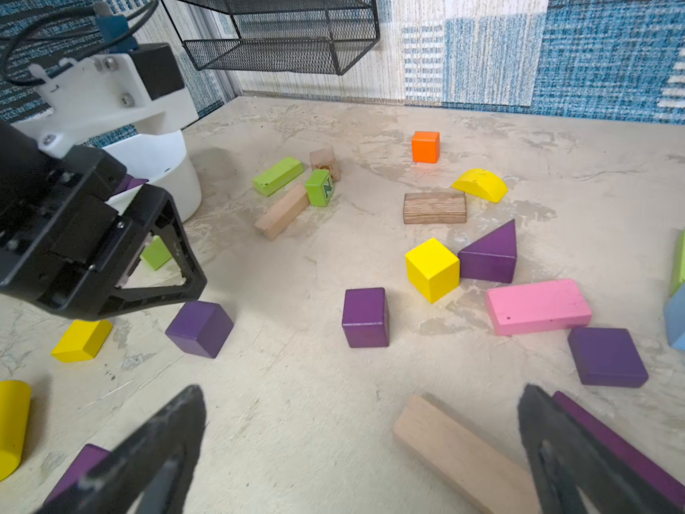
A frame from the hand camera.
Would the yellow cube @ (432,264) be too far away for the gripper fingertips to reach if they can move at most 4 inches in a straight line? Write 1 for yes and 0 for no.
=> 1
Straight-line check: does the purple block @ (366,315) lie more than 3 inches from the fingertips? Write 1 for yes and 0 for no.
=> 1
